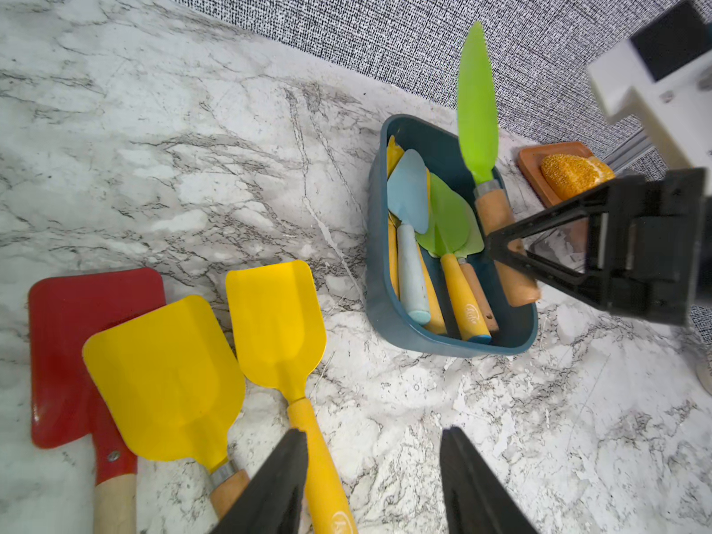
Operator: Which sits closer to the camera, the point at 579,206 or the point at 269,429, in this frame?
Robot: Between the point at 579,206 and the point at 269,429, the lens is nearest to the point at 579,206.
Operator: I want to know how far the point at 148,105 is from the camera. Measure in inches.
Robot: The point at 148,105 is at a depth of 10.9 inches.
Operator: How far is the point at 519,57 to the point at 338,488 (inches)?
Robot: The vector from the point at 519,57 to the point at 338,488 has a length of 23.5 inches.
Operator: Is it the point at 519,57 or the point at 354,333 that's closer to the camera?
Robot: Of the point at 519,57 and the point at 354,333, the lower depth value goes to the point at 354,333.
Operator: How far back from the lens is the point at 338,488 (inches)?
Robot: From the viewpoint of this photo, the point at 338,488 is 7.3 inches away.
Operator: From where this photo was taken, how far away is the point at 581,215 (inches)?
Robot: The camera depth at the point at 581,215 is 6.3 inches.
